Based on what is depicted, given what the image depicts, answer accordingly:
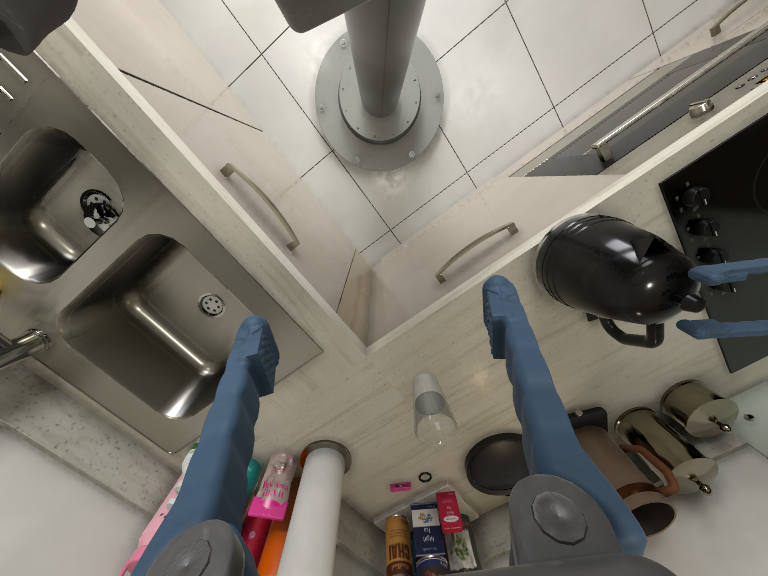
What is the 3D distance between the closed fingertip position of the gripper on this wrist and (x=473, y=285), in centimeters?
45.6

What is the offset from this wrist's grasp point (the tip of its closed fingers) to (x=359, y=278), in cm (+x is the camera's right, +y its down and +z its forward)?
(-8.5, -5.3, 88.2)

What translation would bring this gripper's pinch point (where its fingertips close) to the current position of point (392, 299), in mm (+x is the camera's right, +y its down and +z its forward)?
(29, 15, 661)

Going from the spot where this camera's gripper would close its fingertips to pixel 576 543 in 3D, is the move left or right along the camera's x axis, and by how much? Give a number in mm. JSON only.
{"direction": "right", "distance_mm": 39}

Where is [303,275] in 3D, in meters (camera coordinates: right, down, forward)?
(-0.179, -0.028, 0.647)

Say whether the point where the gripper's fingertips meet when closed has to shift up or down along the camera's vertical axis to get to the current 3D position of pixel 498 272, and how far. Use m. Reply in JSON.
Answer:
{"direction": "up", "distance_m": 0.049}

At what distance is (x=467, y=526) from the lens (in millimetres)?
780

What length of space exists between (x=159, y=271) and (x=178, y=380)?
0.936ft

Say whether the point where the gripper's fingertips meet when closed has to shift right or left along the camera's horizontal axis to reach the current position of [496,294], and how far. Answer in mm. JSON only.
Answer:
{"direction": "right", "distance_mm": 63}

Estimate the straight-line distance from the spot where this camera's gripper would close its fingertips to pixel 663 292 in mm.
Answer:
427

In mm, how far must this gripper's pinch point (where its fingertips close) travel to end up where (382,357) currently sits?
487

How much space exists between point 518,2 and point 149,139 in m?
1.440

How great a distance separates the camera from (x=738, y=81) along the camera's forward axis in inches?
23.44

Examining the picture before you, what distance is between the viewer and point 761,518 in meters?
0.549

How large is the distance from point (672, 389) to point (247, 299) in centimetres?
98.4

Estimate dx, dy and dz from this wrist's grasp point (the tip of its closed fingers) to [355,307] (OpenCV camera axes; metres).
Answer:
(-0.077, 0.037, 0.649)

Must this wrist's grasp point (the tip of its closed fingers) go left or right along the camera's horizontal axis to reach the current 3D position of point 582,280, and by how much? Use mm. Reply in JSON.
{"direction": "right", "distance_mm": 316}

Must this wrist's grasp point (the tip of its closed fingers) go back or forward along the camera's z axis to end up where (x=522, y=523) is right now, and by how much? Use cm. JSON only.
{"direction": "back", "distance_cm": 11.9}

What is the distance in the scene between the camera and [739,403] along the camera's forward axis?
27.01 inches

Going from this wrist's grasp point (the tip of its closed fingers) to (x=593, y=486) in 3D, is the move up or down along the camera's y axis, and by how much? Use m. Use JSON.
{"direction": "down", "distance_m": 0.025}
